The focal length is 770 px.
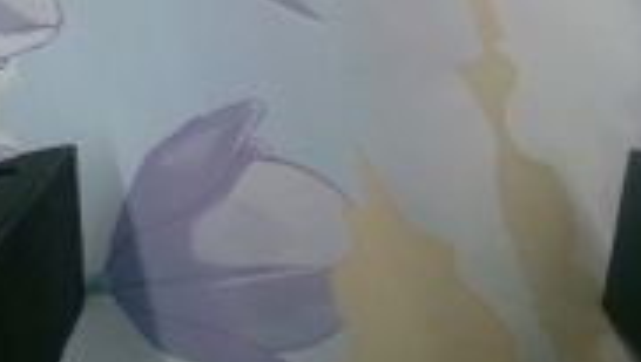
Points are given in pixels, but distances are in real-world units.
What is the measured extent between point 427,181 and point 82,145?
2.00 inches

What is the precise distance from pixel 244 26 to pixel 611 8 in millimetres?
57

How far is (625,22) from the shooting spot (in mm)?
120

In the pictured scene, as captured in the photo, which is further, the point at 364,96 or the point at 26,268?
the point at 364,96

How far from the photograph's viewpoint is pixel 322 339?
0.106m

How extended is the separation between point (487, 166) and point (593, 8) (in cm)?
3.2

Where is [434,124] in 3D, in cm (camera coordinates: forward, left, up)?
(11.5, -1.7, 0.8)

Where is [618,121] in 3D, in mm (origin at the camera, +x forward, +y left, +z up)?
(116, -44, 9)

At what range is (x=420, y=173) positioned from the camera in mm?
113

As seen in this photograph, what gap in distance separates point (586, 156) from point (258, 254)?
50 millimetres

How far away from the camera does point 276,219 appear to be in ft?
0.360

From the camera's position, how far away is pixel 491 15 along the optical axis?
120 mm

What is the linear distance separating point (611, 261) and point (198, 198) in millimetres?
57

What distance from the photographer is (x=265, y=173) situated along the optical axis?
0.111 metres

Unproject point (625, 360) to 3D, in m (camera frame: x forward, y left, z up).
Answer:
(0.107, -0.041, -0.024)

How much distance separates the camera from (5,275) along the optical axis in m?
0.070

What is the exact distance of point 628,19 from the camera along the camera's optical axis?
120mm

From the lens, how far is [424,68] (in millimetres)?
117

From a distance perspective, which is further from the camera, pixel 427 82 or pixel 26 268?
pixel 427 82

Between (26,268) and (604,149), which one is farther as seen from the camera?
(604,149)

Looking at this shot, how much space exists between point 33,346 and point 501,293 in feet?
0.207
